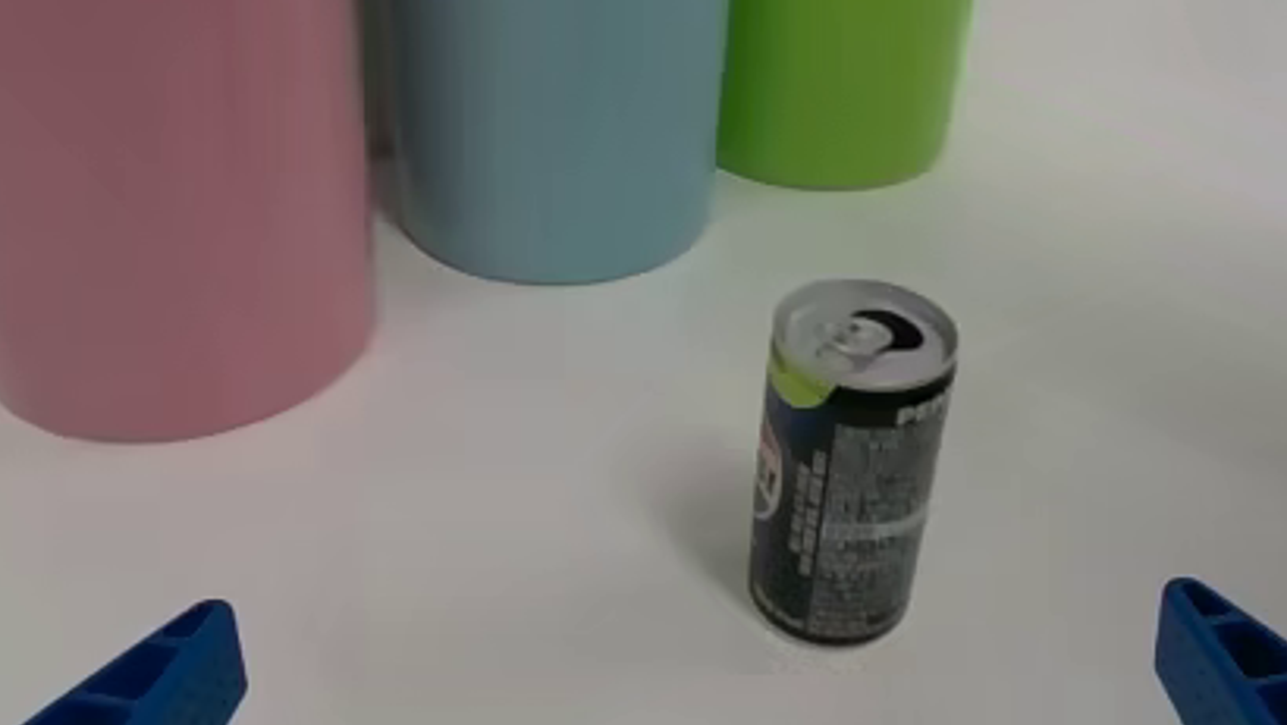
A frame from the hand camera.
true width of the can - 0.050 m
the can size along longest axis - 0.111 m
